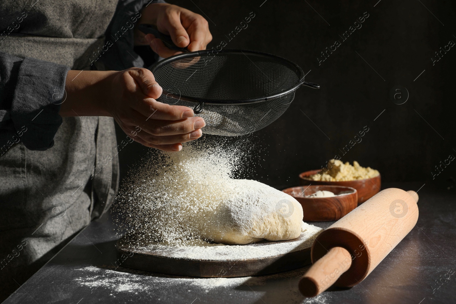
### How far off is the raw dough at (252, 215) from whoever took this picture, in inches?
29.3 in

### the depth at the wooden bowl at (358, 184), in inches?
38.9 in

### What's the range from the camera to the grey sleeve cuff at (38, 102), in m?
0.691 m

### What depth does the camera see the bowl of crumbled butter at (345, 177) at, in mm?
1040 mm

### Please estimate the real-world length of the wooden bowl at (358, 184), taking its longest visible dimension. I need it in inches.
5.9 in

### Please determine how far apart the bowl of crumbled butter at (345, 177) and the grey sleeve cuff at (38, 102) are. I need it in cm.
59.6 cm

